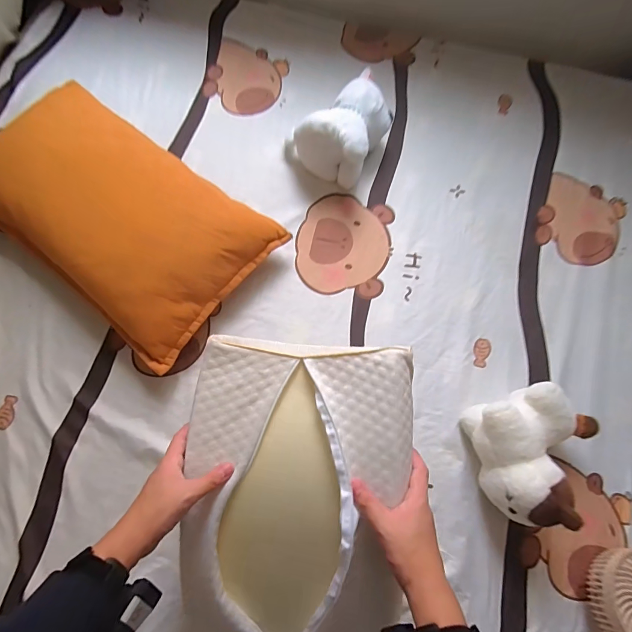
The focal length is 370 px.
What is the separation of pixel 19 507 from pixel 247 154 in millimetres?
752

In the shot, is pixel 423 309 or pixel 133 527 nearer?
pixel 133 527

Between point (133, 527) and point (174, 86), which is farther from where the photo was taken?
point (174, 86)

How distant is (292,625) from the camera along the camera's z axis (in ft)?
1.598

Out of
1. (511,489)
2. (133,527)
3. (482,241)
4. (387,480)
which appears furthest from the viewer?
(482,241)

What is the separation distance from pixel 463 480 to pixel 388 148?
0.676m

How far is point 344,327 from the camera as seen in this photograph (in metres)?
0.697

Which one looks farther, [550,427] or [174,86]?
[174,86]

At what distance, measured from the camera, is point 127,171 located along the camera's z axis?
653 millimetres

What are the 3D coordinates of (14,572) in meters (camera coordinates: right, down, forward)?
(-0.451, 0.384, 0.547)

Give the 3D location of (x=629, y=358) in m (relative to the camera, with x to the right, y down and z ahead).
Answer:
(0.580, 0.079, 0.676)

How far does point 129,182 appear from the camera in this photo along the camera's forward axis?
64.5 cm

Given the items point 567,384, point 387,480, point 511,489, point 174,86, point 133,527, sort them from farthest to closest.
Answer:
point 174,86
point 567,384
point 511,489
point 387,480
point 133,527

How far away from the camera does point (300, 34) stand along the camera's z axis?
868mm

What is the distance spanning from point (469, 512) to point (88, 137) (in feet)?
3.119

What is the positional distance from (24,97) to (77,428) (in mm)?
712

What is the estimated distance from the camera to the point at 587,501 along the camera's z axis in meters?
0.618

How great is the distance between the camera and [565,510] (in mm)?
507

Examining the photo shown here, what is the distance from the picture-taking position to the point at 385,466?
0.429 metres

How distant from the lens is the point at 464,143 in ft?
2.629

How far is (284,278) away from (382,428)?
380 mm

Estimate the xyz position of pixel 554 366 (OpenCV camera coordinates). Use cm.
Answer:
(44.2, 9.4, 67.8)

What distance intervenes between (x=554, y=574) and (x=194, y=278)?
765 mm
